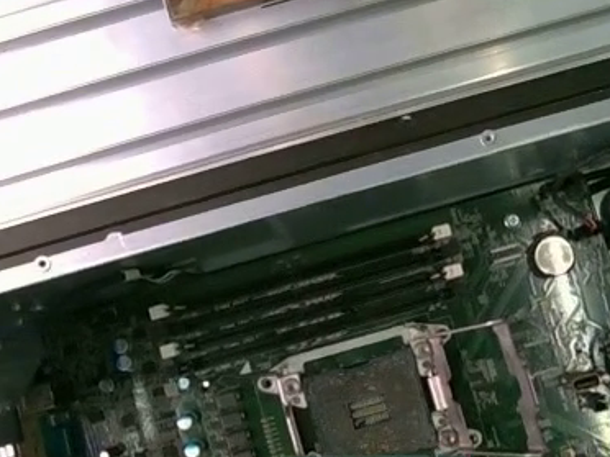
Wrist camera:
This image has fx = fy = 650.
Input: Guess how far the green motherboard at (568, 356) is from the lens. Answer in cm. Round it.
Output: 32
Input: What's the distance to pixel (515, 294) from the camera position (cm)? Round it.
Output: 33
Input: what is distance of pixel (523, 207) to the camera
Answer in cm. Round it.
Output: 34
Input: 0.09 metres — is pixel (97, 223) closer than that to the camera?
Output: No
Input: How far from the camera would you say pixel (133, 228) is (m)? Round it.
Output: 0.20
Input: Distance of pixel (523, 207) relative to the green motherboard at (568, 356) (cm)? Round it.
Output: 8
